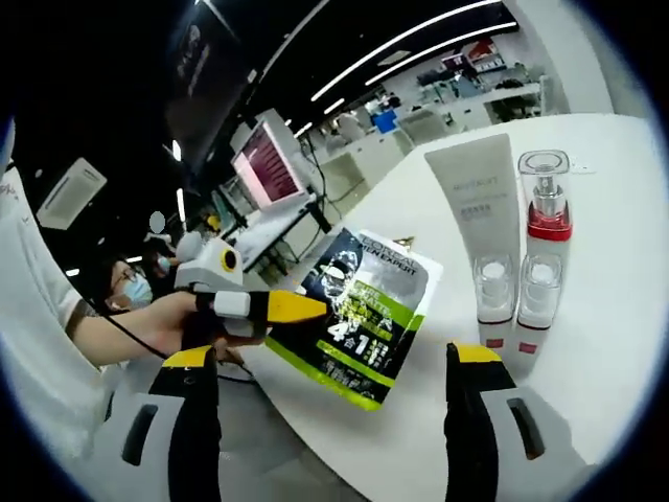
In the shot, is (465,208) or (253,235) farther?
(253,235)

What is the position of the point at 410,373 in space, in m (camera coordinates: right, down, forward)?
(0.086, 0.131, 0.202)

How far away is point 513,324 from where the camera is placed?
108mm

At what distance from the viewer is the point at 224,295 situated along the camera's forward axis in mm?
179

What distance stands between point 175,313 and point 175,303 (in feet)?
0.035

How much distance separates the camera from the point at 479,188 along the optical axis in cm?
11.7

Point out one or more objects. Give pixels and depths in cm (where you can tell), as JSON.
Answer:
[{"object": "white table", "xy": [617, 261]}, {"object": "sachet", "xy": [366, 314], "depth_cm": 18.2}, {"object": "red-collared pump bottle", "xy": [544, 225]}, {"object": "white tube", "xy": [476, 209], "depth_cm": 12.6}]

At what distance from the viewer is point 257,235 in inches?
23.31

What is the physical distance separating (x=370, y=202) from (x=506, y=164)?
2.047 feet

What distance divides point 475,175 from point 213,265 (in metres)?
0.256

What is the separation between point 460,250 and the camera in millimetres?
302

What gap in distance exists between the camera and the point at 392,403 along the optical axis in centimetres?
18.4

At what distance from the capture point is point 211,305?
185 mm

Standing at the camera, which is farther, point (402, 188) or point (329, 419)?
point (402, 188)

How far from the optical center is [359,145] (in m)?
2.831

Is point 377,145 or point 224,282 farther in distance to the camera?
point 377,145

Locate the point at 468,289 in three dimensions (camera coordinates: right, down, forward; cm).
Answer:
(17.5, 4.7, 24.0)

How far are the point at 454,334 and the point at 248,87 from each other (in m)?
0.540
